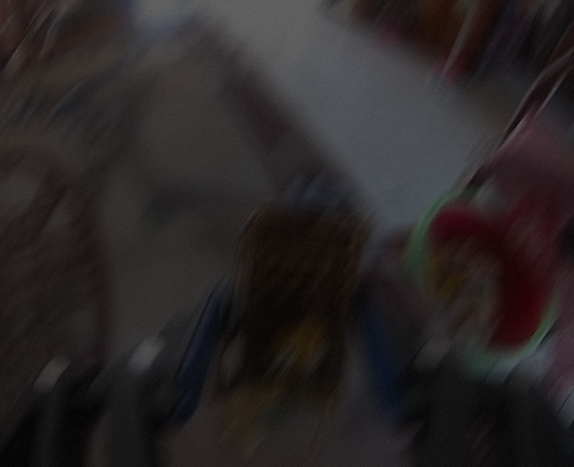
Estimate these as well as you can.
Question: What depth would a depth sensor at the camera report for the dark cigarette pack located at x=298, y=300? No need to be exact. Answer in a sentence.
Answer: The distance from the camera to the dark cigarette pack located at x=298, y=300 comes out to 11 centimetres.

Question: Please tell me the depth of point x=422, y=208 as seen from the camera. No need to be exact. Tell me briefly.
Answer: Point x=422, y=208 appears at a camera distance of 127 centimetres.

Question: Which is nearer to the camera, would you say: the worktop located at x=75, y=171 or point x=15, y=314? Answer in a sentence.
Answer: For the worktop located at x=75, y=171 versus point x=15, y=314, closer to the camera is point x=15, y=314.

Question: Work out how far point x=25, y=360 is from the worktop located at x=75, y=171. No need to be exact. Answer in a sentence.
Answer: A string stretched from point x=25, y=360 to the worktop located at x=75, y=171 would measure 20 centimetres.

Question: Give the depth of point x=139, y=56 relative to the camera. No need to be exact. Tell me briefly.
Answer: Point x=139, y=56 has a depth from the camera of 41 centimetres.

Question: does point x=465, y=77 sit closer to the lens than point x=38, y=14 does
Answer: No

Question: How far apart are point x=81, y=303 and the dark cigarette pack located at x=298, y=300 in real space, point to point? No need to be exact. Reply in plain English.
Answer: Straight-line distance, point x=81, y=303 to the dark cigarette pack located at x=298, y=300: 21 centimetres.

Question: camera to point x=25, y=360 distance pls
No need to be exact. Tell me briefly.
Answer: Point x=25, y=360 sits 20 centimetres from the camera.

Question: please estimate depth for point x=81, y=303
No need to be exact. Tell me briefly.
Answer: Looking through the camera, point x=81, y=303 is about 23 centimetres away.

